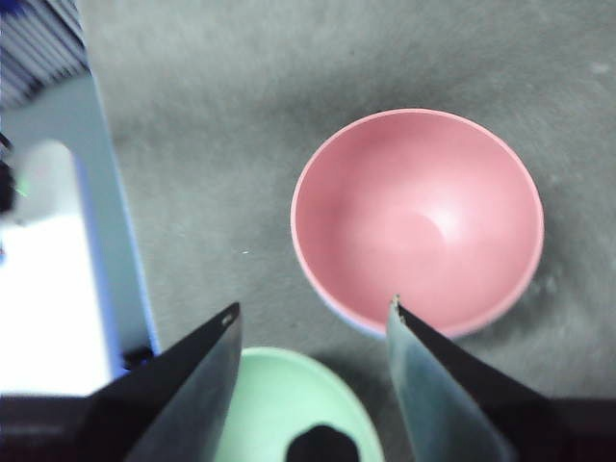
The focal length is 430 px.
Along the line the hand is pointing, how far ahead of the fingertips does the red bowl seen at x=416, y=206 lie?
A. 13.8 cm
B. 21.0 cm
B. 21.0 cm
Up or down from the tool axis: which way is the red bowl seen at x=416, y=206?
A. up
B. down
B. down
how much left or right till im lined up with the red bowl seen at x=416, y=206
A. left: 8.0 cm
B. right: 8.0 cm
B. right: 8.0 cm
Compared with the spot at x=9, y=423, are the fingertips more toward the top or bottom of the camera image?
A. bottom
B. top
B. top
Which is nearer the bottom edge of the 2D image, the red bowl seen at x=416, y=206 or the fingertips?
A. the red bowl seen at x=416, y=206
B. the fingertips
B. the fingertips
